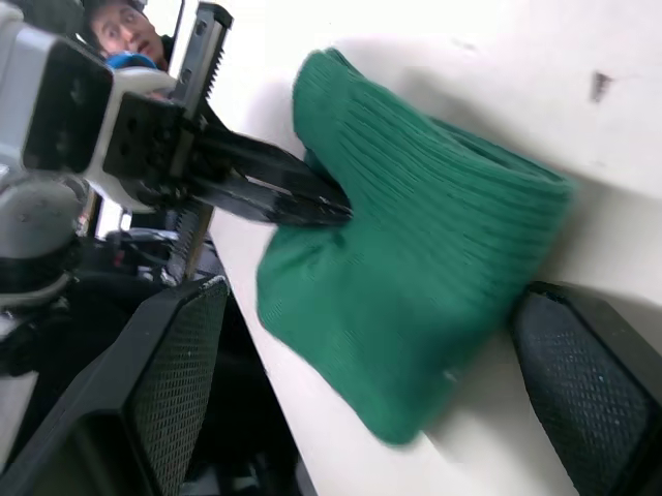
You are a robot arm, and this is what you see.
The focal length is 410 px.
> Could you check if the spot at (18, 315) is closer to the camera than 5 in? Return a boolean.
false
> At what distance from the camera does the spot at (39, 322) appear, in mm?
around 305 mm
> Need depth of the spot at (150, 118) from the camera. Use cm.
around 15.7 cm
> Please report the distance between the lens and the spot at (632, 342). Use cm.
around 6.5 cm
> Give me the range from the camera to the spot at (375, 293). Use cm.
around 11.1 cm
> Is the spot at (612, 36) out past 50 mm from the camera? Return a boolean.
true
